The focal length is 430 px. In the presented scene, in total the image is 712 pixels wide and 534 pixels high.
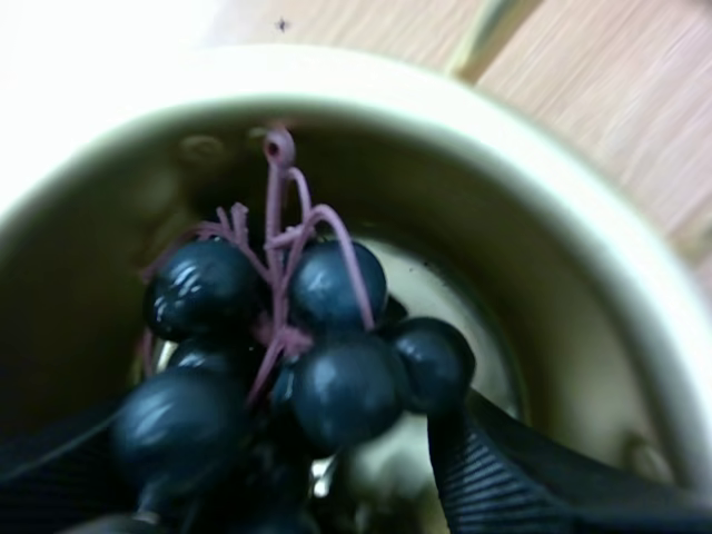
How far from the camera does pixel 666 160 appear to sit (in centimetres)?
13.6

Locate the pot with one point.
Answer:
(623,278)

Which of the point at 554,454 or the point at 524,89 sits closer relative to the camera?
the point at 554,454

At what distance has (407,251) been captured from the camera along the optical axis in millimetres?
137

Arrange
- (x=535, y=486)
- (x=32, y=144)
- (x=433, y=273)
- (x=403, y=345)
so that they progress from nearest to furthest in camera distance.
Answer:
1. (x=535, y=486)
2. (x=403, y=345)
3. (x=433, y=273)
4. (x=32, y=144)

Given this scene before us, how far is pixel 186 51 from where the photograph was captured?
0.524 feet

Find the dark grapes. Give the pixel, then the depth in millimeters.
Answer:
[334,377], 77 millimeters

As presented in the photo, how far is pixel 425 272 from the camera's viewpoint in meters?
0.137

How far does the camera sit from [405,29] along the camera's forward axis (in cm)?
15.0

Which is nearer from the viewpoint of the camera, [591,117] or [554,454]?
[554,454]

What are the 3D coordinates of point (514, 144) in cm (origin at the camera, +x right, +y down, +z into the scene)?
(2.6, -2.1, 7.2)

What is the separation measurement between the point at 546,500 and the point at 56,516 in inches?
2.92

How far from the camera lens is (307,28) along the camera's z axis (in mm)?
155

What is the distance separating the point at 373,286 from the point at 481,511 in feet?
0.153

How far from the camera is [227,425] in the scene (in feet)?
0.264

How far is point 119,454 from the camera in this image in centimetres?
7.7

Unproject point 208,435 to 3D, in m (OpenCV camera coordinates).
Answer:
(-0.027, 0.030, 0.078)

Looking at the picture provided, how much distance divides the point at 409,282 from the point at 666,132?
0.311 ft

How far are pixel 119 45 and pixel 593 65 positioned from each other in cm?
17.1
